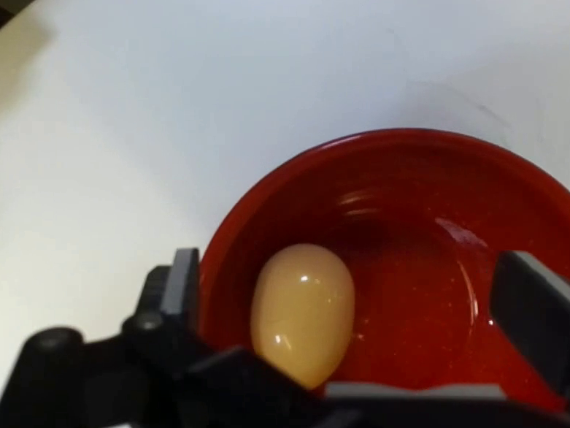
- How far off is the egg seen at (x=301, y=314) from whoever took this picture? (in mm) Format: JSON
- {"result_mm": 241}
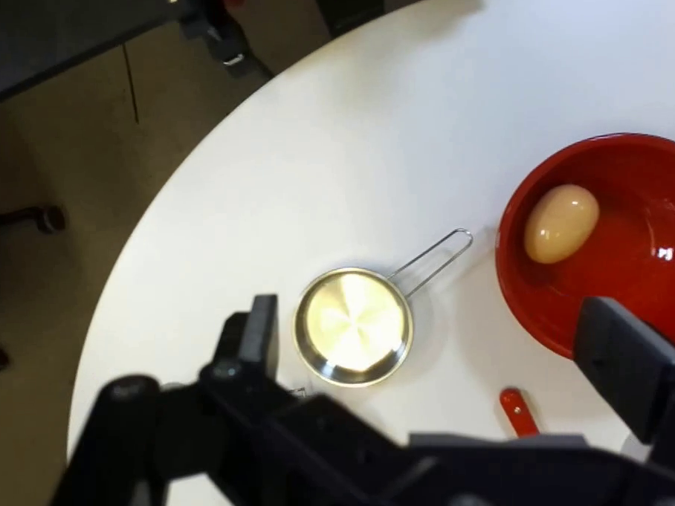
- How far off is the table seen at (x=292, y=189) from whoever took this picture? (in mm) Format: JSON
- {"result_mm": 478}
